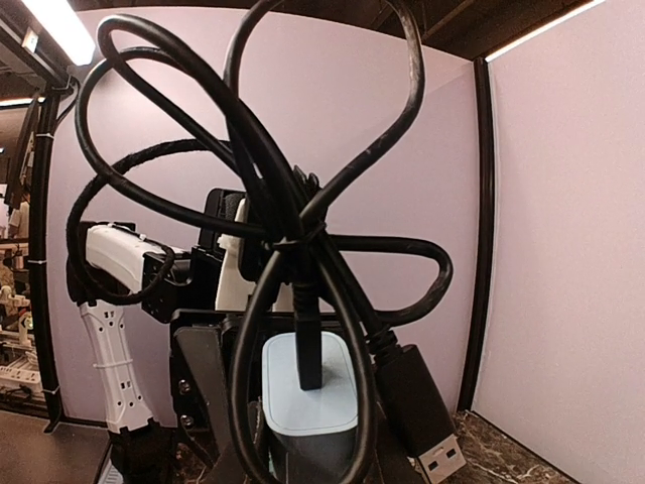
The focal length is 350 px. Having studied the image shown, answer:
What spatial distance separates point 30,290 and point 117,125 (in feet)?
1.250

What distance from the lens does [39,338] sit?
0.542 m

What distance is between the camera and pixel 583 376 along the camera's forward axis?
49.2cm

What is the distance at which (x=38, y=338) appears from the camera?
0.541 m

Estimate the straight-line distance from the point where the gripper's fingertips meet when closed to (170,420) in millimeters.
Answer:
717

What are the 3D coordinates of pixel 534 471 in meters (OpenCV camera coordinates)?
(0.434, 0.446, 0.475)

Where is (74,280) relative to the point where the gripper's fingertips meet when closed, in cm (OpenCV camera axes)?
(-34.1, 0.2, 31.7)

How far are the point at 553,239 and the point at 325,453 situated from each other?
73.8 centimetres

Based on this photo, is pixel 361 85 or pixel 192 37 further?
pixel 361 85

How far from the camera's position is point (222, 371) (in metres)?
0.136

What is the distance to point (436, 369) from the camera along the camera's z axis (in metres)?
0.799

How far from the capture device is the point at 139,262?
12.30 inches

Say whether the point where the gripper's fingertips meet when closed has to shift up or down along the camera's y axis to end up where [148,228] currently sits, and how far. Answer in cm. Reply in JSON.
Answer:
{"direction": "up", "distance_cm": 8.1}

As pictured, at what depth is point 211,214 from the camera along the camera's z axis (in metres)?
0.265

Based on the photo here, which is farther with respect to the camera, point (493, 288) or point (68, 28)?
point (493, 288)

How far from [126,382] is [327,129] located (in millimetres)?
602

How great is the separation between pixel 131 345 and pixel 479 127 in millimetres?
977

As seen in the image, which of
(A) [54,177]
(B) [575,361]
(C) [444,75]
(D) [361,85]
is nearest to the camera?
(B) [575,361]

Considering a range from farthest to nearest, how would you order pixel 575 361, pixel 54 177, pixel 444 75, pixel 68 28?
pixel 444 75 > pixel 54 177 > pixel 575 361 > pixel 68 28

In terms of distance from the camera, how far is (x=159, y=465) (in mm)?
426

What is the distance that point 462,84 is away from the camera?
0.792 m

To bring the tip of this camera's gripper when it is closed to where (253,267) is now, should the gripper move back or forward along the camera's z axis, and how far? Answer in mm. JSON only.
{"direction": "forward", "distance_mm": 72}

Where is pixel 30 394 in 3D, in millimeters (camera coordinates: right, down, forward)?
(-700, 376, 600)

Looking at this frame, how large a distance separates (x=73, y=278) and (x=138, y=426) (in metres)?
0.231

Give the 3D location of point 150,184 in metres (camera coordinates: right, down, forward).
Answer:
(-0.321, -0.117, 0.628)

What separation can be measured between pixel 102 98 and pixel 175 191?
0.259 m

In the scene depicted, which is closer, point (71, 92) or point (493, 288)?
point (71, 92)
